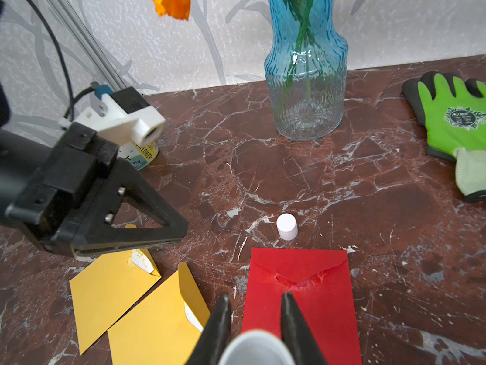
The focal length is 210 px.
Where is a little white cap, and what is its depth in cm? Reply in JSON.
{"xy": [286, 226], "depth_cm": 24.4}
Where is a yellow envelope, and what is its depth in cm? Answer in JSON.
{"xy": [107, 293], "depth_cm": 27.0}
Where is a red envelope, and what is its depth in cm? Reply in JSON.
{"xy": [330, 304], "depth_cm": 20.1}
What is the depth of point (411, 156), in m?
0.284
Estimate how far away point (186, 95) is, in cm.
59.2
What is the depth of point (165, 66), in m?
0.624
